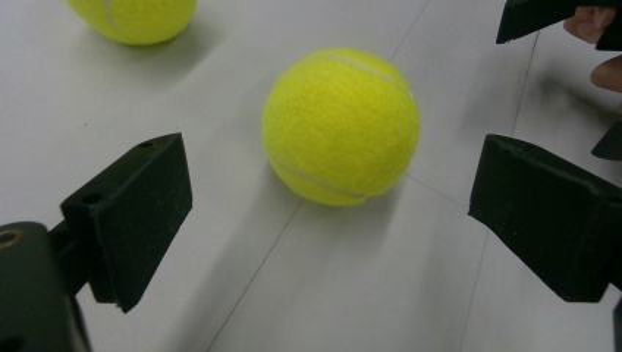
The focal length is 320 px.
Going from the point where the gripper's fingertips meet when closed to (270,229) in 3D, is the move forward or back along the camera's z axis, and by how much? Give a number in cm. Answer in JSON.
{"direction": "forward", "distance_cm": 3.9}

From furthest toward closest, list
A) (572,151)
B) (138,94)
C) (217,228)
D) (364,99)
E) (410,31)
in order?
(410,31)
(572,151)
(138,94)
(217,228)
(364,99)

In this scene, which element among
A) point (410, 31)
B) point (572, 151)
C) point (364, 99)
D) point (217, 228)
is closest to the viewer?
point (364, 99)

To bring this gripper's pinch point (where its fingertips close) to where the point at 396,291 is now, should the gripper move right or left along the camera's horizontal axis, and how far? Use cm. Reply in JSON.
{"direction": "right", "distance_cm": 3.4}

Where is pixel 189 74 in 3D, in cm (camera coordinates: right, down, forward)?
(-6.9, -5.9, 18.2)

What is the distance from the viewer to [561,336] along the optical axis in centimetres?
14.8

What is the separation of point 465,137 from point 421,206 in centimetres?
6.4

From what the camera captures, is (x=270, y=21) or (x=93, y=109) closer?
(x=93, y=109)

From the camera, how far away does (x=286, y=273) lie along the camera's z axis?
139 mm

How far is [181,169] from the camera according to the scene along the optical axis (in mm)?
91

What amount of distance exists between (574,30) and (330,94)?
0.581 feet

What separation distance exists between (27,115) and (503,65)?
30.5 cm

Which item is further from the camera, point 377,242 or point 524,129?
point 524,129

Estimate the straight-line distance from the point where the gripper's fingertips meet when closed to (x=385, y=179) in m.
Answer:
0.029

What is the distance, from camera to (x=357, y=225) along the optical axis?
0.514 feet

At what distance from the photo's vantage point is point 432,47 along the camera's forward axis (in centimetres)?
23.8

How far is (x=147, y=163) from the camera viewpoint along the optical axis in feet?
0.244

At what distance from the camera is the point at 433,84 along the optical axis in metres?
0.219

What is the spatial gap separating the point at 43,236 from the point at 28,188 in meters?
0.104

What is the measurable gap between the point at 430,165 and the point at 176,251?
0.140 metres

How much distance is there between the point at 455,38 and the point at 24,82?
11.03 inches

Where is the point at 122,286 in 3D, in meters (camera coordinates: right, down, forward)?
(-0.040, 0.024, 0.067)

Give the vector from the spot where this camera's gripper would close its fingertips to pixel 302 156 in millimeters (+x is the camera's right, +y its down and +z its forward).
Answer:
(-8, -3, 8)

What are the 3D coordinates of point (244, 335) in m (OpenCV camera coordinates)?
(-0.026, 0.062, 0.124)

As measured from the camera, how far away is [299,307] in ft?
0.437

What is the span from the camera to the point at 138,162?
75 mm
